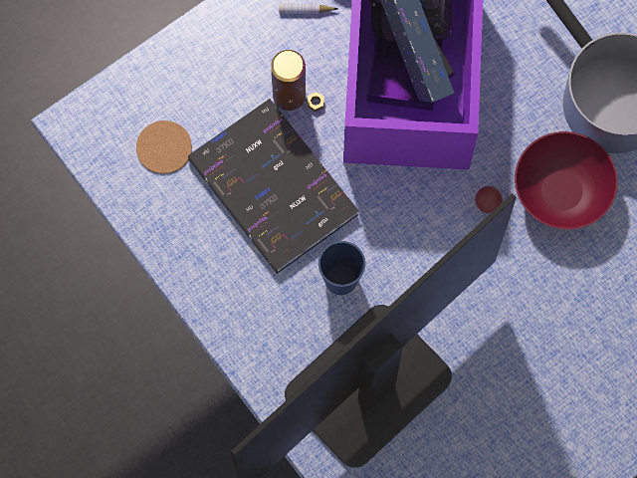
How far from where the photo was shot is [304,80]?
116.42 inches

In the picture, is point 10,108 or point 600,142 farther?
point 10,108

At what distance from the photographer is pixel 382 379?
2.754 metres

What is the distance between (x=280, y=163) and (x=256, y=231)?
117 millimetres

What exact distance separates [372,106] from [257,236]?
288 mm

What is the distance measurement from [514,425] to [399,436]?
17.5 centimetres

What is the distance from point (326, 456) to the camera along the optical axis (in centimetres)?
288.8

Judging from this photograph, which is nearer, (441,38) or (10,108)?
(441,38)

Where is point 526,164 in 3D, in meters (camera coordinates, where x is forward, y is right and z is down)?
(2.988, 0.325, -0.116)

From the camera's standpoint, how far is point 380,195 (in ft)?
9.864

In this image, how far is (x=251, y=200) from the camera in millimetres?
2981

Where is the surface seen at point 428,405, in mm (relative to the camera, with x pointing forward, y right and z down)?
(2911, 168, 254)

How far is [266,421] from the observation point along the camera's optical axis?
8.182 ft

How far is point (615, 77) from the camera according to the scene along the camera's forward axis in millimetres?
3060

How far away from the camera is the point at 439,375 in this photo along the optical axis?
2914mm

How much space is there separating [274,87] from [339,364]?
0.595 metres
